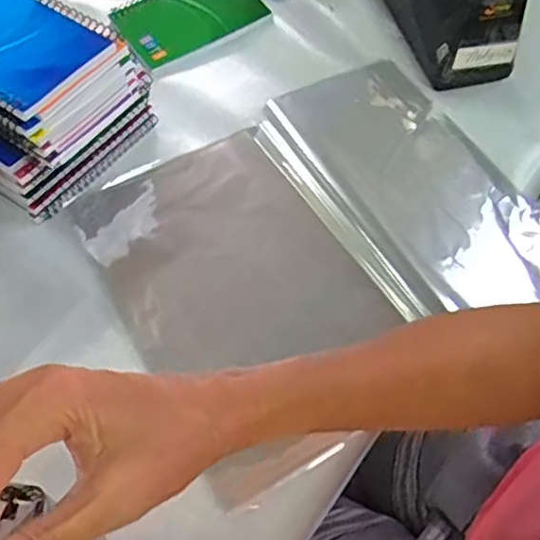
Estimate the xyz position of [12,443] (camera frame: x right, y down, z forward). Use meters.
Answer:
(-0.092, 0.062, 0.243)

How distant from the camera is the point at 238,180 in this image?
20.28 inches

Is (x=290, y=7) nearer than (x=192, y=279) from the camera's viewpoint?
No

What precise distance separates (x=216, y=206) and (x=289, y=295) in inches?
3.73

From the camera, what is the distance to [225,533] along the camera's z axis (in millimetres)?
383

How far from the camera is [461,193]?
506 mm

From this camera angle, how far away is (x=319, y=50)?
23.46 inches

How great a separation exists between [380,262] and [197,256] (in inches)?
5.30

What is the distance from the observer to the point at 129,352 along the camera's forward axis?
1.429ft

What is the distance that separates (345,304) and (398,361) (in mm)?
134

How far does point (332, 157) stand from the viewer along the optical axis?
0.51 meters

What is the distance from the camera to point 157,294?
1.512 ft

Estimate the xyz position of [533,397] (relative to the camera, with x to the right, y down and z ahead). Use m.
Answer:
(0.140, 0.067, 0.344)

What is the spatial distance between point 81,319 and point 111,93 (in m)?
0.16

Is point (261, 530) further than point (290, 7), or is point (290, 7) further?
point (290, 7)

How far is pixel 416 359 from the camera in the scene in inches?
13.11

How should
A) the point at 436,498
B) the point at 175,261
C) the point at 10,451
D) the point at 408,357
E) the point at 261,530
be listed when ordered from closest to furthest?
the point at 10,451 → the point at 408,357 → the point at 261,530 → the point at 175,261 → the point at 436,498

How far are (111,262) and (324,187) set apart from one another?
169 millimetres

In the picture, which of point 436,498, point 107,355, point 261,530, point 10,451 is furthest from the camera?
point 436,498

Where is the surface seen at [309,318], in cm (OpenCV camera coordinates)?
(2.8, 3.4, 46.2)

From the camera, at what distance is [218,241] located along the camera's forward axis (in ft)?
1.61

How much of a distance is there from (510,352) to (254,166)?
0.26m

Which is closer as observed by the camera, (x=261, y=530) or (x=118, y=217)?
(x=261, y=530)
